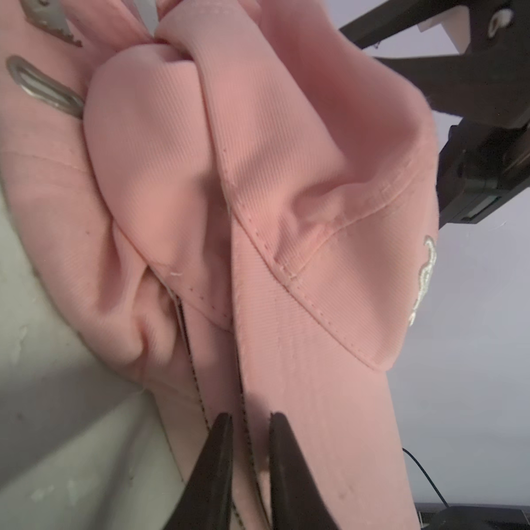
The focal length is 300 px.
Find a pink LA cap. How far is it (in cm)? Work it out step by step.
Pixel: (233, 194)
Edge pixels: (35, 265), (432, 265)
Apparent size = 432 − 35 = 397 px
Real size ≈ 13.0 cm
Distance = focal length × real size ÷ apparent size = 300 × 13.0 ÷ 397 = 9.8 cm
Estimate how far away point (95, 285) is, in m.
0.093
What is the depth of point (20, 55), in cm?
8.8
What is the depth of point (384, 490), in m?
0.126
